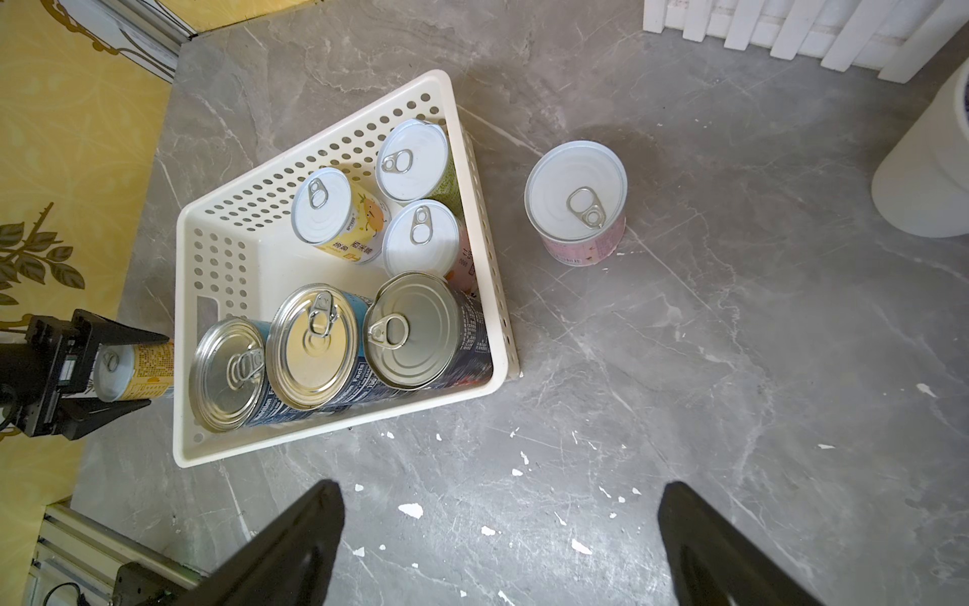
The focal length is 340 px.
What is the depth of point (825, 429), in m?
0.233
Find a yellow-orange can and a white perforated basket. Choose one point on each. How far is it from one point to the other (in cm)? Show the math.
Yellow-orange can: pixel (139, 368), depth: about 40.7 cm
White perforated basket: pixel (337, 419), depth: about 27.0 cm
Difference in the image plane: about 30.0 cm
Depth difference = 40.7 - 27.0 = 13.7 cm
Total distance = sqrt(difference in the image plane^2 + depth difference^2) = sqrt(30.0^2 + 13.7^2) = 33.0 cm
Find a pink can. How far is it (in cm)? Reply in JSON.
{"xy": [576, 201], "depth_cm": 25.4}
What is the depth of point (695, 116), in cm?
29.3
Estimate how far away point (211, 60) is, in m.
0.556
